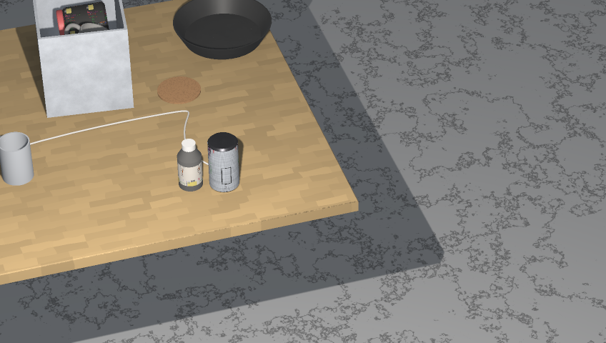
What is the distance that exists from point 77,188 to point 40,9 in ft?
1.864

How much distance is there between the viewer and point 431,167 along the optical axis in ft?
17.745

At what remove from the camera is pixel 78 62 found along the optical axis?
399.7 cm

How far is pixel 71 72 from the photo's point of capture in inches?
157.89

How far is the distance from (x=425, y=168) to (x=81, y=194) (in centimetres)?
176.2

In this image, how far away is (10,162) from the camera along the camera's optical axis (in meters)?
3.850

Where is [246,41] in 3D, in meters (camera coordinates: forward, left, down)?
(4.300, 0.136, -0.315)

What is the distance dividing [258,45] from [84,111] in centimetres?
47.2

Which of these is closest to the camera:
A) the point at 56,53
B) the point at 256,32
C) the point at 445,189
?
the point at 56,53

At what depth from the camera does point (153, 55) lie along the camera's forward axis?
13.994 feet

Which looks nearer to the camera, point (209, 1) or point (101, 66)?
point (101, 66)

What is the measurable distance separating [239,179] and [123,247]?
0.314 metres

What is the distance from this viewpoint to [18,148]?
3.910 m

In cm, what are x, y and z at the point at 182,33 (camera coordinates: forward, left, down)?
(431.4, 29.3, -33.6)

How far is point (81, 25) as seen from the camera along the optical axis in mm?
4068

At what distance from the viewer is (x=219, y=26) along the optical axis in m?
4.350

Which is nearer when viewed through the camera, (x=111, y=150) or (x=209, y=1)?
(x=111, y=150)
